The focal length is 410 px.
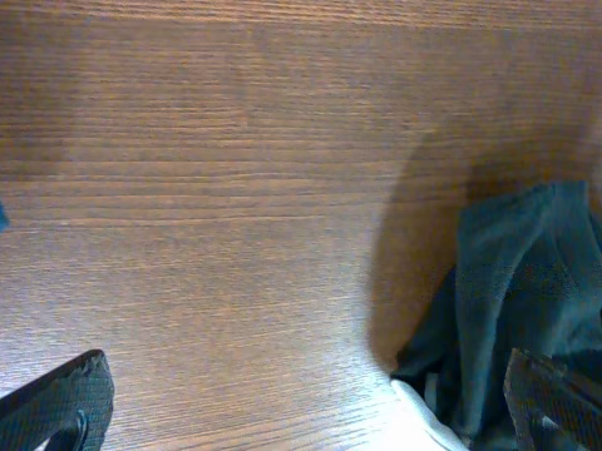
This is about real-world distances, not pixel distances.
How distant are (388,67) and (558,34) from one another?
11.2 cm

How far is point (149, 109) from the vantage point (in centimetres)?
21.0

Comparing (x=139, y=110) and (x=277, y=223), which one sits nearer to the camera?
(x=139, y=110)

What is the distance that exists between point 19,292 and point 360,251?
0.190m

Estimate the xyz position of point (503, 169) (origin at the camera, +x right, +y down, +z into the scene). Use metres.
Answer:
(0.129, -0.036, 0.255)

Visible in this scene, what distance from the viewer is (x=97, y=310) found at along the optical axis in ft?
0.751

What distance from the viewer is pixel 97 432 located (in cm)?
9.0

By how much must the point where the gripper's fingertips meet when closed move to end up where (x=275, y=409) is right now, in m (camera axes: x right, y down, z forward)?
(-0.018, 0.086, 0.170)

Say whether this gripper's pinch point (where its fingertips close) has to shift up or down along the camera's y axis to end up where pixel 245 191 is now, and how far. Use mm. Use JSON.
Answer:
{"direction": "up", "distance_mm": 53}

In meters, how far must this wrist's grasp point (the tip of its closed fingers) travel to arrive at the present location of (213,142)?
0.155

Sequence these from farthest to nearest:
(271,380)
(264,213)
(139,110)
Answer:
(271,380), (264,213), (139,110)

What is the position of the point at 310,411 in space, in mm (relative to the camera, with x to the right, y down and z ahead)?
(6, 124, 270)

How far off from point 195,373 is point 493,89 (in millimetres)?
250

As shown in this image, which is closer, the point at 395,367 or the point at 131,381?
the point at 131,381

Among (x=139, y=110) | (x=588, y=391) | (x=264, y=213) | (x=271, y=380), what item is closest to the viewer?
(x=588, y=391)

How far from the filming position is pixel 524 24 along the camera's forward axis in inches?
9.29

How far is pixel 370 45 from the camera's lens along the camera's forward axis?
8.76 inches

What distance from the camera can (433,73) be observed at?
23.3 centimetres

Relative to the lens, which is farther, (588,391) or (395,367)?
(395,367)

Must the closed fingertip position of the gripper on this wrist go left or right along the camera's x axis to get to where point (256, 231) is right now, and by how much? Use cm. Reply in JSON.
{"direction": "left", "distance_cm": 2.7}

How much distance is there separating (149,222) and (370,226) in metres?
0.127

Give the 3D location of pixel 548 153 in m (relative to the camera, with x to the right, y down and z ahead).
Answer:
(0.161, -0.047, 0.258)

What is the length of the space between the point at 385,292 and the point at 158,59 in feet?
0.612

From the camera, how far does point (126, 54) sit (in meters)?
0.203

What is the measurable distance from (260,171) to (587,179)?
0.221m

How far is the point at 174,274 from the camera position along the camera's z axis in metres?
0.233

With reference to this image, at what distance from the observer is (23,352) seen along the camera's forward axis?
227 mm
